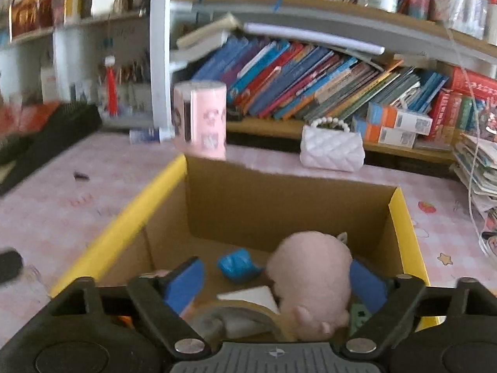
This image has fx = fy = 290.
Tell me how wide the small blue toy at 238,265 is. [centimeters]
3.4 centimeters
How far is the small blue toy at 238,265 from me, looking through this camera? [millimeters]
292 millimeters
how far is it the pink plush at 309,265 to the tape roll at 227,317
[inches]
3.3 inches
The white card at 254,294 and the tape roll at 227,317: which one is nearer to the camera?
the tape roll
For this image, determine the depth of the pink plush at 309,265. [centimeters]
25.1 centimeters
